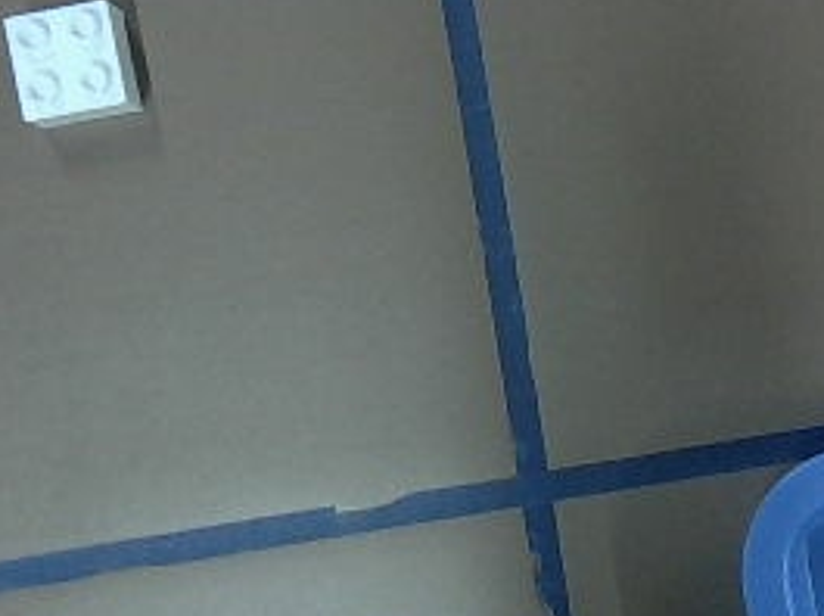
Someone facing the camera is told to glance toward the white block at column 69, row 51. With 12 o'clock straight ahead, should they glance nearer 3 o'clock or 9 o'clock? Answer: 3 o'clock
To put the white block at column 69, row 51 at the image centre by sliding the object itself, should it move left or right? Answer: right
